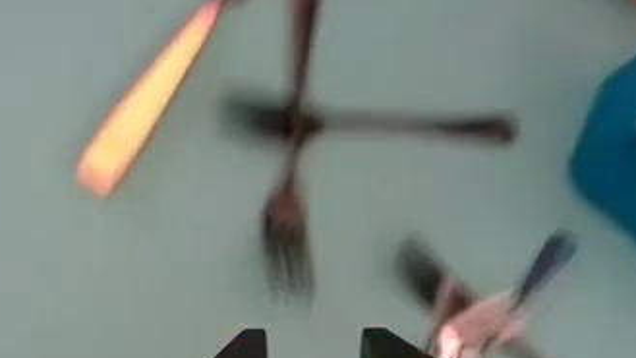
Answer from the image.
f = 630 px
Query: Suppose the image is cut in two down the middle and only the left piece is saved. Is the orange handle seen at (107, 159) in the saved piece?
[A] no [B] yes
Result: [B] yes
Query: Suppose the orange handle gets bumped leftward in the photo. Does that move it toward the centre?
[A] no [B] yes
Result: [A] no
